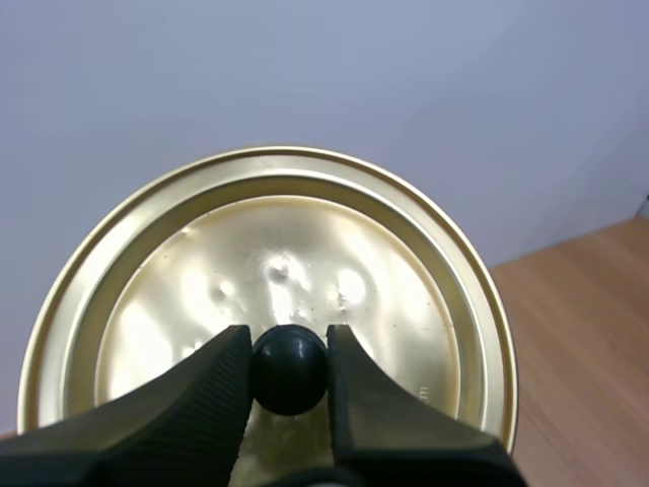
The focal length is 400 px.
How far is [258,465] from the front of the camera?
0.130 meters

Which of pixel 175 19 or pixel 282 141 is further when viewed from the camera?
pixel 282 141

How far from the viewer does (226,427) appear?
0.099m

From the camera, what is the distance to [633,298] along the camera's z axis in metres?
0.544

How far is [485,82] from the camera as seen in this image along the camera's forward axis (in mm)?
365

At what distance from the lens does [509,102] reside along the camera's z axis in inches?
15.50

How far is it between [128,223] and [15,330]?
0.928 ft

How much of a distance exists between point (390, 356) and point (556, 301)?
48.9 cm

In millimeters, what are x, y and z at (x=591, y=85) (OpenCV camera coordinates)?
(283, -171, 425)

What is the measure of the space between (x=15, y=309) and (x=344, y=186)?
320 millimetres

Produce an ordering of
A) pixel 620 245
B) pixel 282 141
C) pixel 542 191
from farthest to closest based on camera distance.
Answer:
pixel 620 245 > pixel 542 191 > pixel 282 141

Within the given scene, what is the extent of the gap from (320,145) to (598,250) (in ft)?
1.711

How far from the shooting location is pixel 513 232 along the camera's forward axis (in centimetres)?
55.5

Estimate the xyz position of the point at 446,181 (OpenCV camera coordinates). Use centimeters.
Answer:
(12.5, -6.7, 43.1)

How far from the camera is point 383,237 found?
6.35 inches

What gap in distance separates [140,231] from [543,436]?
1.460 feet

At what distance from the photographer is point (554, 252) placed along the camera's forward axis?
613 millimetres

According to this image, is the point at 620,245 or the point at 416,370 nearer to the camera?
the point at 416,370

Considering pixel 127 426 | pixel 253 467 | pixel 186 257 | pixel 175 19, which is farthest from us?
pixel 175 19

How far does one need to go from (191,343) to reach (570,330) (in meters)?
0.518

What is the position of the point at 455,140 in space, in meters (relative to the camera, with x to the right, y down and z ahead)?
(0.125, -0.103, 0.397)

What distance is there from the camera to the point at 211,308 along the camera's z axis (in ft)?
0.478

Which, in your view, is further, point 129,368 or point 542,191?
point 542,191
